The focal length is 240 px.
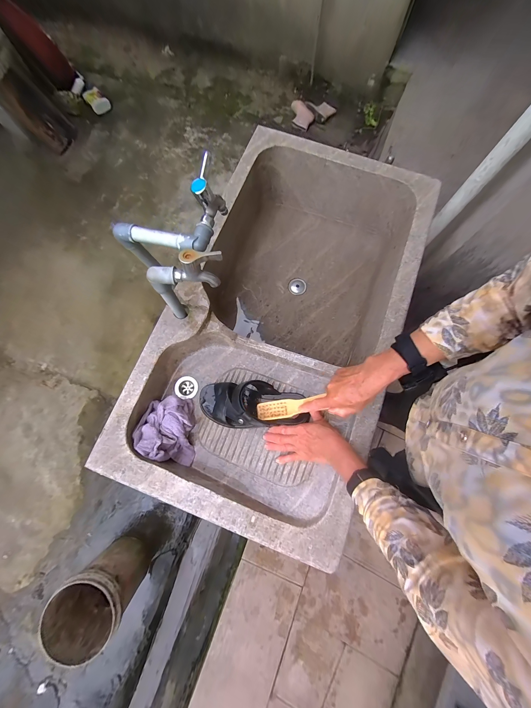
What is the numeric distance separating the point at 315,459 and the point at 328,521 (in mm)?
116

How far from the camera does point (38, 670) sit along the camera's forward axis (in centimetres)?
135.6

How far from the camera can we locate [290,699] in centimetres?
100.4

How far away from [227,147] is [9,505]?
309.0 cm

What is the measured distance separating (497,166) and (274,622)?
6.103 feet

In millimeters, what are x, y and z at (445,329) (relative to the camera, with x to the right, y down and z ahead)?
(263, -35, 348)

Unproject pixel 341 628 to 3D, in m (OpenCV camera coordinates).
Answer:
(0.335, 1.205, 1.050)

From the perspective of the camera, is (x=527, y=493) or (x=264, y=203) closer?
(x=527, y=493)

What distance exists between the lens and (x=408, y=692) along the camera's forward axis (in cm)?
95.5

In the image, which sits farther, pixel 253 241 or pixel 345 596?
pixel 345 596

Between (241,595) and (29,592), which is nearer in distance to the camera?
(241,595)

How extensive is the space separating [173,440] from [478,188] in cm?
107.3

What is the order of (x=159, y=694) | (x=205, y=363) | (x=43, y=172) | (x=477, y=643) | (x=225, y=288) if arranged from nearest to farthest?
(x=477, y=643) < (x=205, y=363) < (x=225, y=288) < (x=159, y=694) < (x=43, y=172)

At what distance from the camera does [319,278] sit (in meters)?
0.83

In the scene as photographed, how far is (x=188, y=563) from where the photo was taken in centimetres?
144.8

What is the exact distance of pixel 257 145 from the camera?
0.70 meters

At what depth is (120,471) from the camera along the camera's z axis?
0.50 m

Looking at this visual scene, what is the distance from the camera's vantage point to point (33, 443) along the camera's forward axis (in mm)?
1541

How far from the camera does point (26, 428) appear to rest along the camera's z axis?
1.55 m

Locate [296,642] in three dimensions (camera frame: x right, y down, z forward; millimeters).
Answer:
(136, 1267, 1051)

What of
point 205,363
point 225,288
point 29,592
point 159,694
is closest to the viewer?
point 205,363

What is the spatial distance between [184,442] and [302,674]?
1317 millimetres

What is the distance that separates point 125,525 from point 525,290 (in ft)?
6.56
